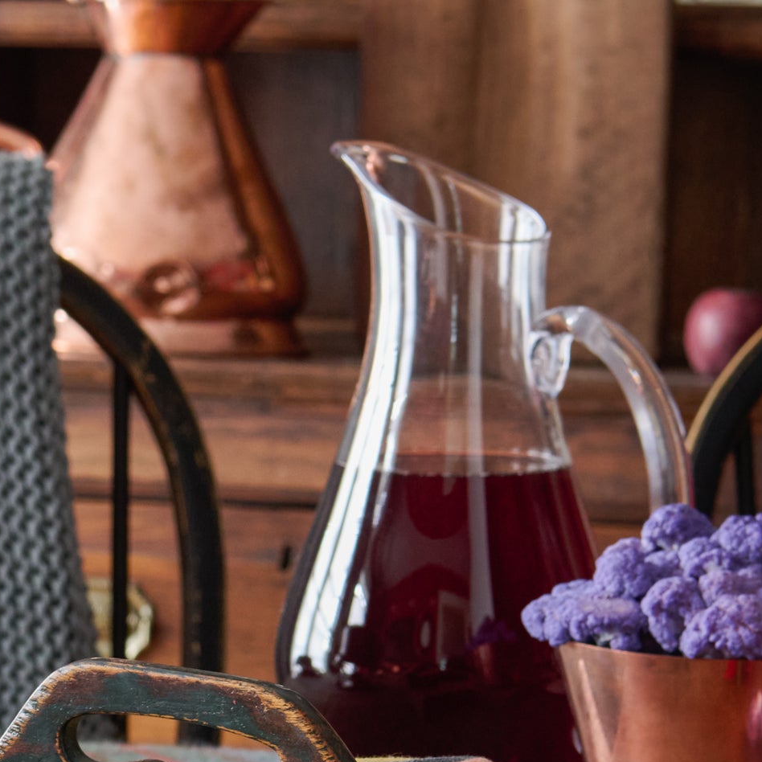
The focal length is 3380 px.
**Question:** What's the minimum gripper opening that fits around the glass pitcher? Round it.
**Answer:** Best guess: 0.2 metres.

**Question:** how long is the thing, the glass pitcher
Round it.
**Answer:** I'd say 0.3 metres.

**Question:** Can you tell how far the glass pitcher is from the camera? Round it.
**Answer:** Maybe 1.8 metres.

